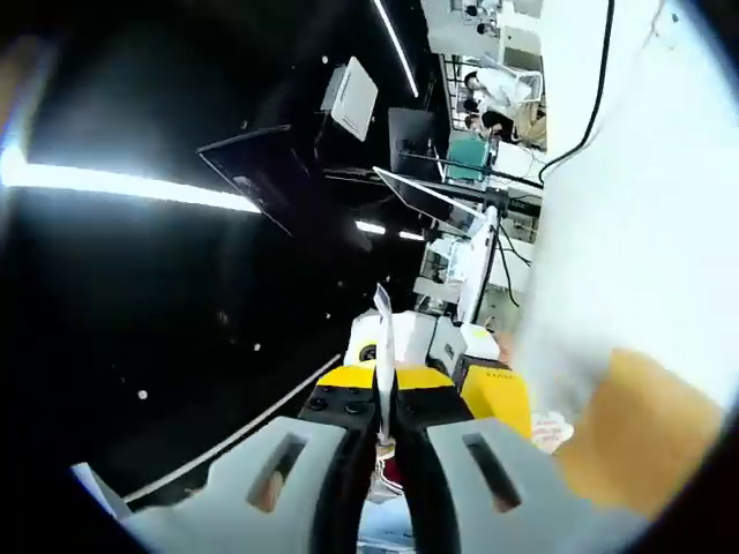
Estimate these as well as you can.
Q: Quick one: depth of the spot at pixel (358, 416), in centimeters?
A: About 6.7 cm from the camera.
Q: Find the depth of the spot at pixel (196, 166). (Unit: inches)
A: It's about 66.7 in away.
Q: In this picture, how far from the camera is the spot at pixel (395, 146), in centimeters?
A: It's roughly 193.4 cm from the lens.
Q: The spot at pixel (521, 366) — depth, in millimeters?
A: Approximately 470 mm.
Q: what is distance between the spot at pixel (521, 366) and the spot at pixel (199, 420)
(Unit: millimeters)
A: I'd say 3610 mm.
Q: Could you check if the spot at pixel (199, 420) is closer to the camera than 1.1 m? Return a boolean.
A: false
